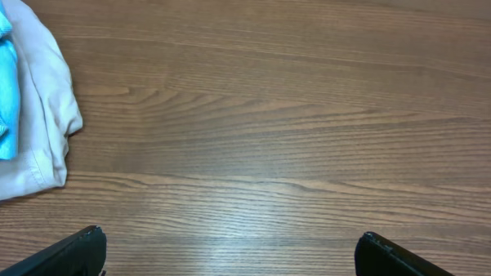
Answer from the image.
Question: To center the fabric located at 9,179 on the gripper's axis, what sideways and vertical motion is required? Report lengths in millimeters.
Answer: You'd move 215 millimeters to the left and 66 millimeters down.

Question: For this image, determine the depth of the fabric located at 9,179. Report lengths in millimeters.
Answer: 253 millimeters, roughly.

